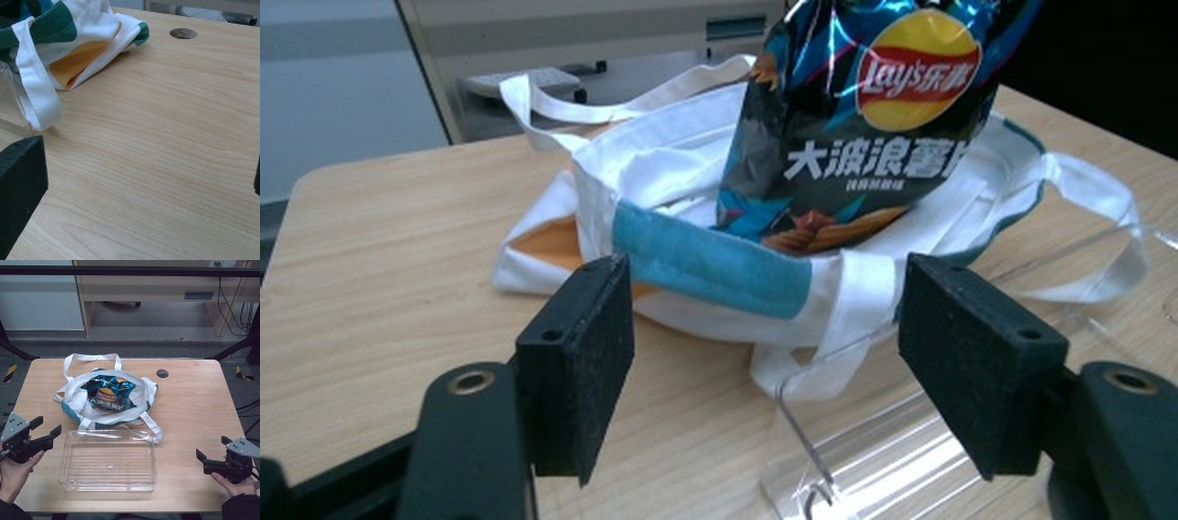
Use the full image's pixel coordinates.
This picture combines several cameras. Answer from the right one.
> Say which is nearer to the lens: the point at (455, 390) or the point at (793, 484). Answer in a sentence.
The point at (455, 390) is nearer.
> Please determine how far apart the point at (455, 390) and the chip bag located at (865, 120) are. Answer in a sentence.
My estimate is 8.4 inches.
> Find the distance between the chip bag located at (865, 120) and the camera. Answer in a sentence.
It's 9.0 inches away.
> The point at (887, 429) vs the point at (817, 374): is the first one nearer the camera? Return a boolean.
false
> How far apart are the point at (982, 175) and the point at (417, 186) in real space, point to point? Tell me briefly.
Estimated: 17.4 inches.
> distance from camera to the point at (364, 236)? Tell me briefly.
13.7 inches from the camera.
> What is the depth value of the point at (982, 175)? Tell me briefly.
Roughly 12.4 inches.
